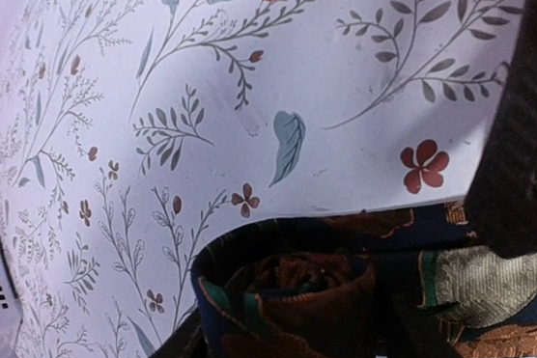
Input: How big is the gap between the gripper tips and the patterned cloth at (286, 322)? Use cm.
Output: 4.2 cm
